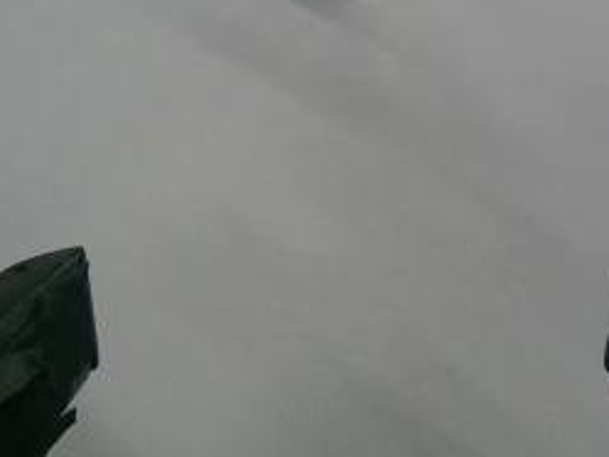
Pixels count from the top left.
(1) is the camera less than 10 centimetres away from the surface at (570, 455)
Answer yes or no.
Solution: No
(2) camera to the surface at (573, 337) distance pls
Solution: 17 centimetres
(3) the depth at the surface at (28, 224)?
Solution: 20 centimetres
